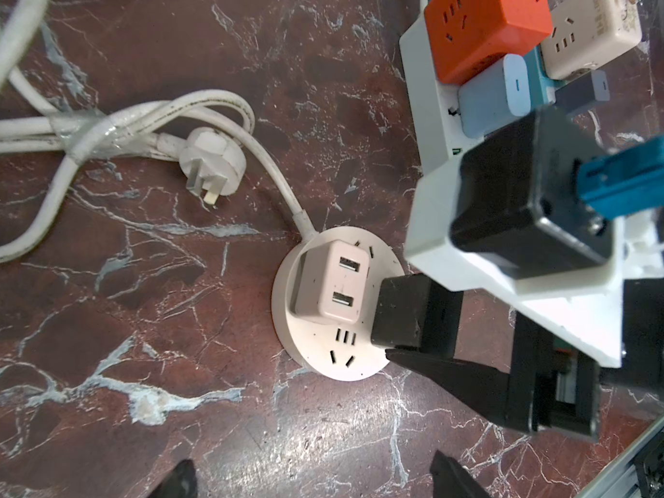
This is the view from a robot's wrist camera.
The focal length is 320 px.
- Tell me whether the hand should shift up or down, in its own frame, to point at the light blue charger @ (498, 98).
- To aim directly at the light blue charger @ (498, 98), the end effector must shift, in its own frame, up.
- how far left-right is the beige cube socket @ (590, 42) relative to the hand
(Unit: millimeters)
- Roughly 251 mm right for the beige cube socket @ (590, 42).
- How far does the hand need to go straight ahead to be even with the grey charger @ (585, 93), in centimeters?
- 31 cm from the fingertips.
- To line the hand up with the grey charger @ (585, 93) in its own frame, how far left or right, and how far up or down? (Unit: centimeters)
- Aligning the claw with the grey charger @ (585, 93) in the gripper frame takes 27 cm right and 11 cm up.
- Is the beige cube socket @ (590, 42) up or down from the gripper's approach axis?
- To aim directly at the beige cube socket @ (590, 42), the end effector must shift, in its own frame, up.
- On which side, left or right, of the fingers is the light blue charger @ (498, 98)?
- Right, as far as I can tell.
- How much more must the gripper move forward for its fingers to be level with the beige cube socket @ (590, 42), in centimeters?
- Approx. 30 cm.
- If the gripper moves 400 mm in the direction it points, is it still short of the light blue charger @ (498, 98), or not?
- no
